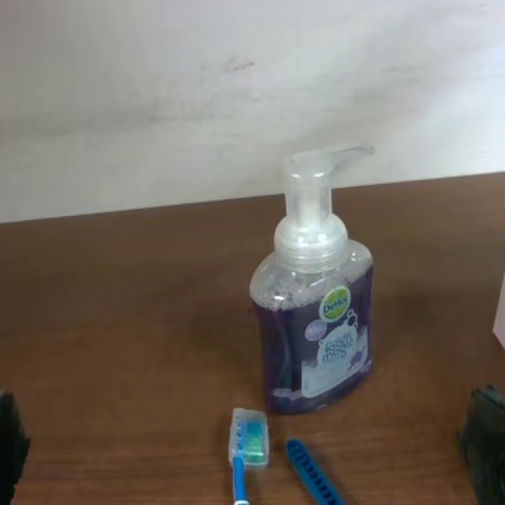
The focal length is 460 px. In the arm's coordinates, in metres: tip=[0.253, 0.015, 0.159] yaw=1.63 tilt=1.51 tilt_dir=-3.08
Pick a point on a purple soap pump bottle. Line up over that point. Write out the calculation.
Purple soap pump bottle: pixel (309, 288)
Spot straight below the gripper: below the picture
Gap right in the picture ≈ 0.028 m
Gap up in the picture ≈ 0.146 m
Picture right, in the arm's axes = (cos(yaw), sin(yaw)) = (cos(1.63), sin(1.63)) = (-0.059, 0.998)
Picture up, in the arm's axes = (-sin(yaw), cos(yaw)) = (-0.998, -0.059)
Move = gap right × picture right + gap up × picture up = 0.028 × (-0.059, 0.998) + 0.146 × (-0.998, -0.059) = (-0.147, 0.019) m
Target = tip + move = (0.253, 0.015) + (-0.147, 0.019) = (0.106, 0.034) m
Length of the move = √((-0.147)² + 0.019²) = 0.148 m
Lined up already (within 0.02 m)? 0.148 ≥ 0.02, so no
